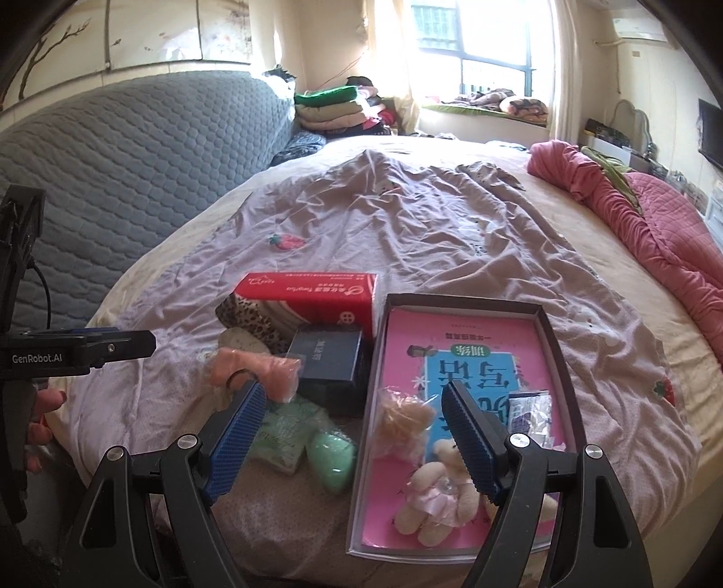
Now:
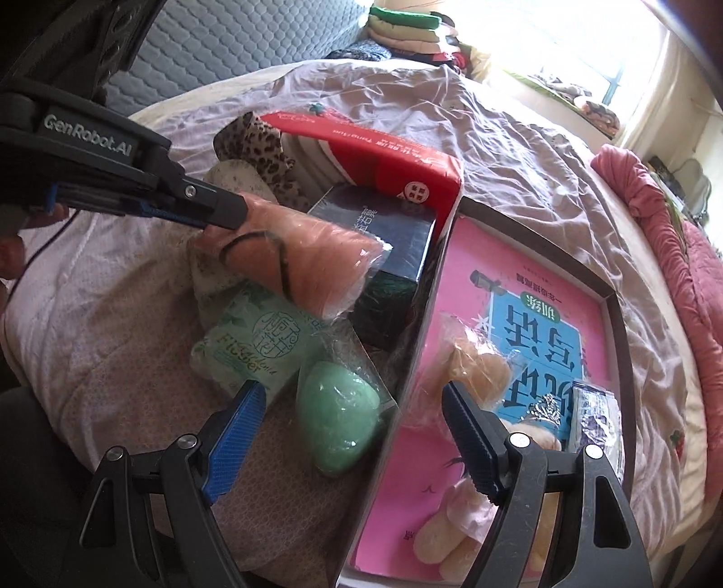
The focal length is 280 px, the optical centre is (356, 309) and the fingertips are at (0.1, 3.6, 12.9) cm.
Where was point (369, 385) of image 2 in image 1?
[344, 440]
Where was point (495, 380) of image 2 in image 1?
[417, 419]
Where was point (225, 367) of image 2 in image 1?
[266, 448]
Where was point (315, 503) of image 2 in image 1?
[333, 512]
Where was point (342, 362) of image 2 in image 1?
[325, 431]
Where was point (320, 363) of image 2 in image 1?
[315, 435]
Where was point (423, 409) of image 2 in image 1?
[383, 445]
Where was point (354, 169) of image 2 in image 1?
[306, 313]
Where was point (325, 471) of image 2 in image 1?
[333, 491]
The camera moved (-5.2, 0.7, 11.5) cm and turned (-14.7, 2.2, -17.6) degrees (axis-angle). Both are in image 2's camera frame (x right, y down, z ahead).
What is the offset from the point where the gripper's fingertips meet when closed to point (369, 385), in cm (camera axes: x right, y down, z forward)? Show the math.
In image 1: (344, 440)
Lens distortion: too large to triangulate
Depth by eye: about 12.7 cm
Right of the camera = (x - centre x) * depth / focal length = (369 - 356) * 12.7 / 280 = 0.6 cm
Down from the camera = (y - centre y) * depth / focal length = (385 - 309) * 12.7 / 280 = 3.4 cm
Offset = (right, down, depth) - fingertips = (0.6, 3.4, 12.7) - (0.1, 3.6, 12.9) = (0.5, -0.2, -0.2) cm
Between the fingers? yes
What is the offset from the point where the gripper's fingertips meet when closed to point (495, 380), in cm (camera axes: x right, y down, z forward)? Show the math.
In image 1: (417, 419)
Lens distortion: too large to triangulate
Depth by eye: about 12.6 cm
Right of the camera: about 7.1 cm
Down from the camera: about 3.6 cm
Offset = (right, down, depth) - fingertips = (7.1, 3.6, 12.6) - (0.1, 3.6, 12.9) = (7.0, 0.0, -0.3) cm
Between the fingers? no
